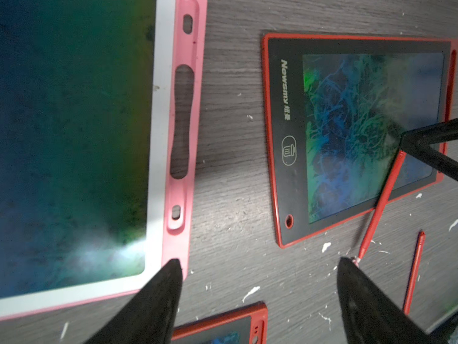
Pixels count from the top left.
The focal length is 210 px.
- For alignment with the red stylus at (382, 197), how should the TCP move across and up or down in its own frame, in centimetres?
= right: 12.3, down: 3.3
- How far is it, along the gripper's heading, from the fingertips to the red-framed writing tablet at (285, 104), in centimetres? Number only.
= 7.6
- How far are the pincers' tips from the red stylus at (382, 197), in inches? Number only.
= 6.3
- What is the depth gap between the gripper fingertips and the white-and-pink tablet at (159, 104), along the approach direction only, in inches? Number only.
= 1.8
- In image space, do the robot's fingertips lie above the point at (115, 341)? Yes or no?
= Yes.
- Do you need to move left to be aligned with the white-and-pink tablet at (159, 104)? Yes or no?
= Yes.
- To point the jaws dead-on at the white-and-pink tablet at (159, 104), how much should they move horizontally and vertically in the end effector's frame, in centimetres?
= left: 4.9, up: 6.2
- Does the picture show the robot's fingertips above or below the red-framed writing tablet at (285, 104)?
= Below.
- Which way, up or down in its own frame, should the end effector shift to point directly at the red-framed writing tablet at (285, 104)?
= up
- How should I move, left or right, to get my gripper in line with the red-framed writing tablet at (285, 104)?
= right
